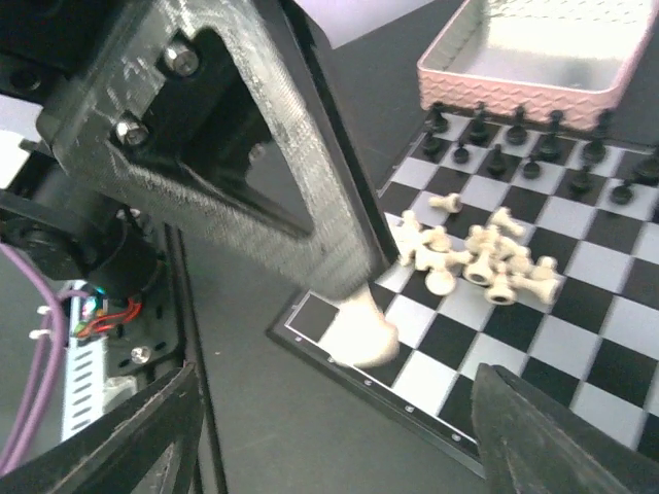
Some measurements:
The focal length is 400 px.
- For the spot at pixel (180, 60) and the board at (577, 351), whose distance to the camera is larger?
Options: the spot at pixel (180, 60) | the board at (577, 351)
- the board at (577, 351)
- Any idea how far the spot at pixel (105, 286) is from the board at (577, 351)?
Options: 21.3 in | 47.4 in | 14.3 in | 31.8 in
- 14.3 in
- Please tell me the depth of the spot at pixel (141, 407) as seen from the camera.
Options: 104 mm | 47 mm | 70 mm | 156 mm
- 70 mm
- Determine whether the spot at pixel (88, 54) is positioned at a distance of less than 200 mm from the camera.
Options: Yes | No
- Yes
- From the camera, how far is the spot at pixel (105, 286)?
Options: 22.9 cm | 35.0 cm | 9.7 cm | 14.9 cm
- 35.0 cm
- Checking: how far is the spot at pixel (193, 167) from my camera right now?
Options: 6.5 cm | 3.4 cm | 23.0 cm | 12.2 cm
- 12.2 cm
